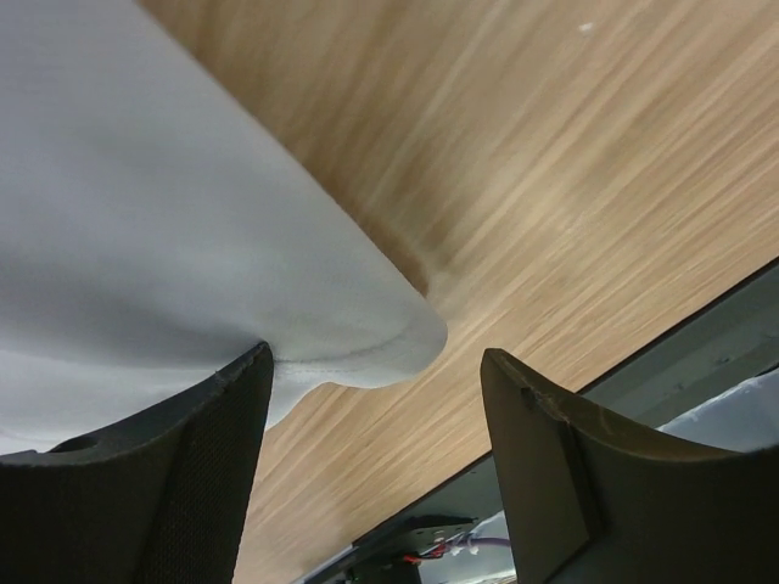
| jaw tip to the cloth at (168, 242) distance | 6.9 cm |
